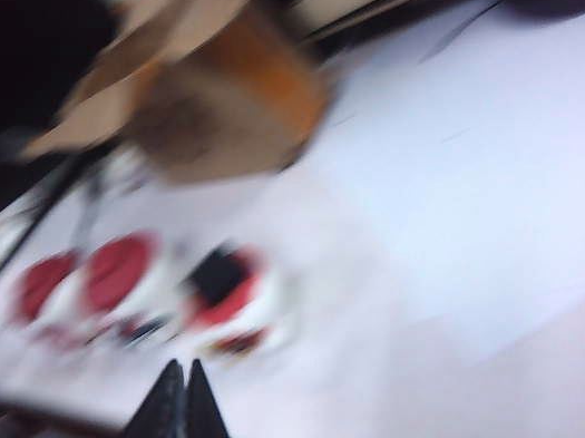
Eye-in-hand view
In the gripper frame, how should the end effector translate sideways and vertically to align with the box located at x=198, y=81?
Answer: 2.4 centimetres left and 5.7 centimetres down.
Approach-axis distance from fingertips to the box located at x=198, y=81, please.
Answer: 28.4 centimetres.
